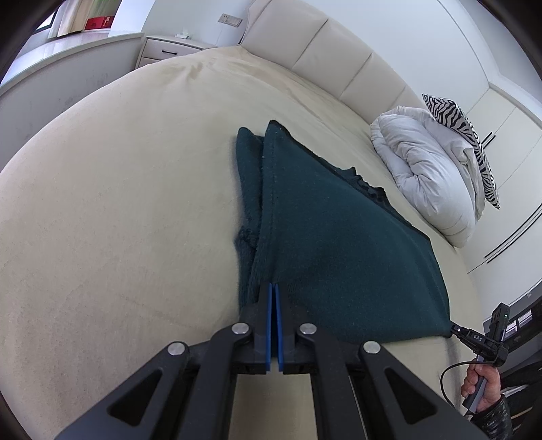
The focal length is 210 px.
**Question:** Is the smooth beige bed sheet at pixel <119, 210> in front of the dark green garment at pixel <339, 244>, as seen from the camera? Answer in JSON.
**Answer:** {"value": true}

**Question:** Measure how far the dark green garment at pixel <339, 244> and the smooth beige bed sheet at pixel <119, 210> are from each other. [millimetres] Answer in JSON.
**Answer:** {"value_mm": 173}

**Question:** In this picture, how far from the camera is the spot at pixel <111, 117> in millimetres? Answer in JSON.
**Answer:** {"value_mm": 132}

**Question:** How far is the spot at pixel <402, 354> from the spot at pixel <138, 182> in millimetres? Answer in JSON.
**Answer:** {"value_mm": 289}

**Question:** The spot at pixel <183, 284> is how far from the spot at pixel <392, 247> in millimetres? Answer in JSON.
**Answer:** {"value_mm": 247}

